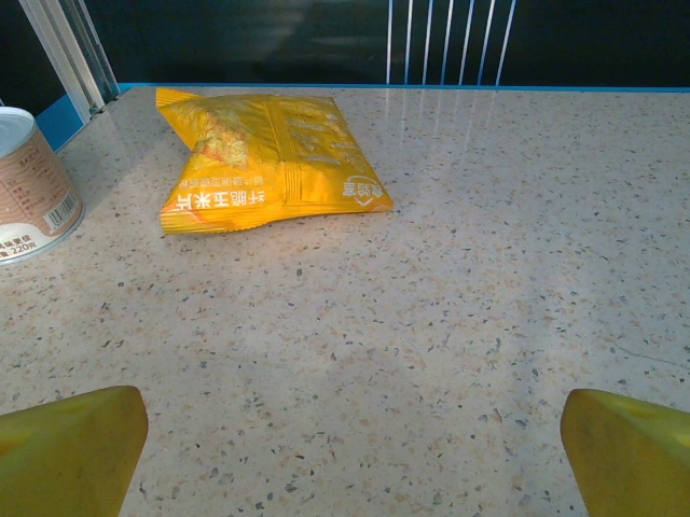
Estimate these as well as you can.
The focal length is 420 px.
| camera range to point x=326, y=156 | 25.8 cm |
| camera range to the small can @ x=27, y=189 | 23.4 cm |
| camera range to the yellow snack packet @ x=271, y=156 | 23.8 cm |
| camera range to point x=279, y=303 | 21.7 cm |
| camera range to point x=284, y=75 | 44.5 cm |
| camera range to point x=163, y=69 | 45.5 cm |
